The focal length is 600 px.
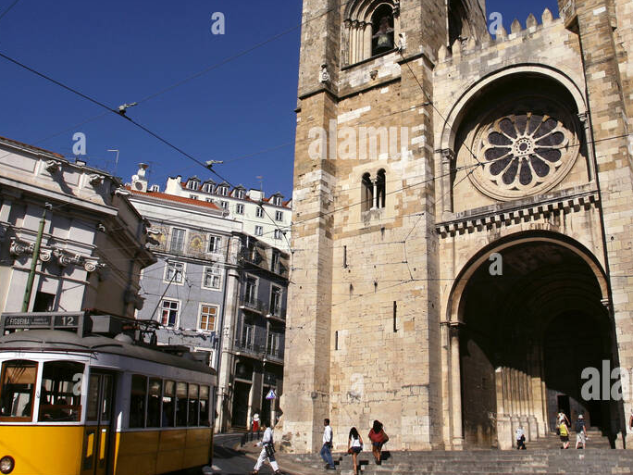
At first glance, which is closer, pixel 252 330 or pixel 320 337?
pixel 320 337

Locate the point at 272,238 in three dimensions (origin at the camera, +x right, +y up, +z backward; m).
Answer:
(-3.44, 0.02, -49.13)

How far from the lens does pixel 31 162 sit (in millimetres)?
15164

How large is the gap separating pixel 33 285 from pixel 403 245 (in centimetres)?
1028

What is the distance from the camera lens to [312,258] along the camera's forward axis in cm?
2009

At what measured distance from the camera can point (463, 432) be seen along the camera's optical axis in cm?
1785

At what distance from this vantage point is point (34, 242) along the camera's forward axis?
47.9 feet

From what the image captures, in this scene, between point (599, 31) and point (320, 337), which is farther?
point (320, 337)

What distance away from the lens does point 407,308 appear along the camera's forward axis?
1814cm

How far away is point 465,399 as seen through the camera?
60.3 ft

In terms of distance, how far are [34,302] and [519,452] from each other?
11755 millimetres

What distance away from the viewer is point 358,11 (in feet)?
78.3

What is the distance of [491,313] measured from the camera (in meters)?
19.9

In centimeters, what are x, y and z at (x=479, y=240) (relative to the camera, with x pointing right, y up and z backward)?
(502, -7, -1825)

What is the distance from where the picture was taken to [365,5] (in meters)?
23.8

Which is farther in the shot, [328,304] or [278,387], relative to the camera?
[278,387]

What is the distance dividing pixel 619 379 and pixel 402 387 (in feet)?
19.3

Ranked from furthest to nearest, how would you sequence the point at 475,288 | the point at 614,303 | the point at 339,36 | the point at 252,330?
the point at 252,330 > the point at 339,36 > the point at 475,288 > the point at 614,303

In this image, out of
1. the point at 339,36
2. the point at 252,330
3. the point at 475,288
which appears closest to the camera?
the point at 475,288

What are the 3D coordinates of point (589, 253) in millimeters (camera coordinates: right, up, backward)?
(7426, -421, -16046)

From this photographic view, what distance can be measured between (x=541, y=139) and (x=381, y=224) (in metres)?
5.87

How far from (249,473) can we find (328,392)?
425 cm

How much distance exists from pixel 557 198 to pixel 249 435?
19116 mm
